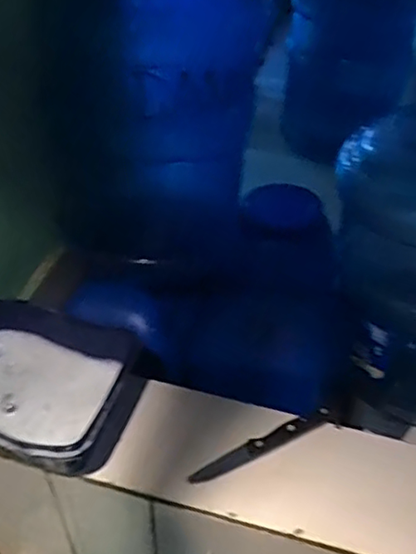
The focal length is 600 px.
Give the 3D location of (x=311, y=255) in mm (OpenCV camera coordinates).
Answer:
(145, -31, 838)

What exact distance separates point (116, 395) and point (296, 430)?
0.667ft

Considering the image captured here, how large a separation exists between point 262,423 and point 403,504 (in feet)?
0.519

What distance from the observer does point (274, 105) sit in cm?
158.2

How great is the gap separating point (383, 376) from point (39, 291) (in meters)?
0.477

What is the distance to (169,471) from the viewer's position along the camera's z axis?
2.013ft

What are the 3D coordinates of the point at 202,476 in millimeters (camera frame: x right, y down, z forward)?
(-6, 204, 613)

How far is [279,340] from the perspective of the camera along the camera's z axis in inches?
31.77

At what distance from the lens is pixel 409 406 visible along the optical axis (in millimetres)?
830

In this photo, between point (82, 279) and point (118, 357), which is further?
point (82, 279)

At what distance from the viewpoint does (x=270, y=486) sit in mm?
607

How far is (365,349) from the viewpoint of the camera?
809mm

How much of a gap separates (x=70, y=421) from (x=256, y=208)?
1.412ft

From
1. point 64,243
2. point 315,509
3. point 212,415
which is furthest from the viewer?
point 64,243

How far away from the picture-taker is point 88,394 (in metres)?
0.646

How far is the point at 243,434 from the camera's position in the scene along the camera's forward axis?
644mm

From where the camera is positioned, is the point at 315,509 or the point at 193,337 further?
the point at 193,337

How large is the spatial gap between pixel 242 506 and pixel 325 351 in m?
0.287

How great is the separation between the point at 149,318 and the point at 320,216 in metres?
0.311

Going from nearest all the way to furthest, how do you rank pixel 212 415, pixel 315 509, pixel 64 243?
pixel 315 509, pixel 212 415, pixel 64 243

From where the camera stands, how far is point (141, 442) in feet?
2.068

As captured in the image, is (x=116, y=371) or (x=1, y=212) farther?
(x=1, y=212)

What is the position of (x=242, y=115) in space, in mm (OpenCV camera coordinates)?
(43, -204, 750)
